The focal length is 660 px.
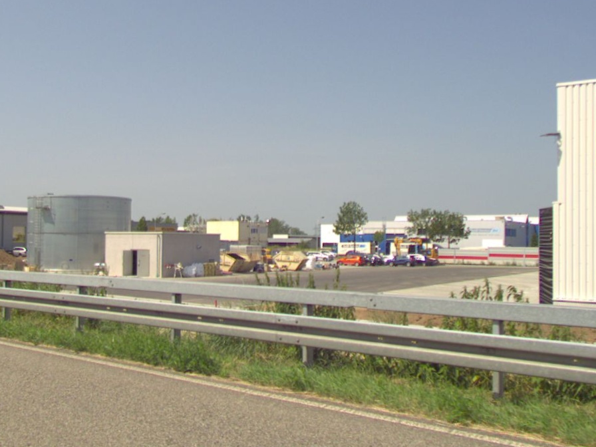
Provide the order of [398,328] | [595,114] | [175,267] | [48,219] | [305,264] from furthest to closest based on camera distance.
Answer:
[305,264] → [48,219] → [175,267] → [595,114] → [398,328]

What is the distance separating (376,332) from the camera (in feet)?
44.5

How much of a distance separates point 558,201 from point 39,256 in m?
51.4

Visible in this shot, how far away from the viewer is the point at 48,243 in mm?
61857

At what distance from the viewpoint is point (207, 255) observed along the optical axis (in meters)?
62.6

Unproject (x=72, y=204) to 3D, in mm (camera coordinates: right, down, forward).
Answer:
(-22020, -1764, 62025)

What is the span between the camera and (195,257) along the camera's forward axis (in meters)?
60.9

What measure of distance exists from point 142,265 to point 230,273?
41.3 ft

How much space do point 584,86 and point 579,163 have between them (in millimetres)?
2531

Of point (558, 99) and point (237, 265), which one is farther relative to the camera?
point (237, 265)

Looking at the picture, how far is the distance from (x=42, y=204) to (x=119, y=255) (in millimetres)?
9763

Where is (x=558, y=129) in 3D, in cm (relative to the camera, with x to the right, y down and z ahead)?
(891, -320, 2460)

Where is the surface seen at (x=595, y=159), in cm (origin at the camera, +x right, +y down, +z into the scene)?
(988, -210, 2407)

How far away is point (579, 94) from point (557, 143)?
5.64 ft

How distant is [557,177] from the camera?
80.4ft

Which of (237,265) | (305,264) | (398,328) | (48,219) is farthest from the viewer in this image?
(305,264)

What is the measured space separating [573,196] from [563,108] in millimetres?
3024

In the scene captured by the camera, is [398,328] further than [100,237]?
No

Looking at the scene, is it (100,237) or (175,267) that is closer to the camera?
(175,267)

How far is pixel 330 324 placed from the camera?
8953mm

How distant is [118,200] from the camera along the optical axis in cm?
6496

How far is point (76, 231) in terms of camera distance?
6203 cm

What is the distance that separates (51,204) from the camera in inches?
2449
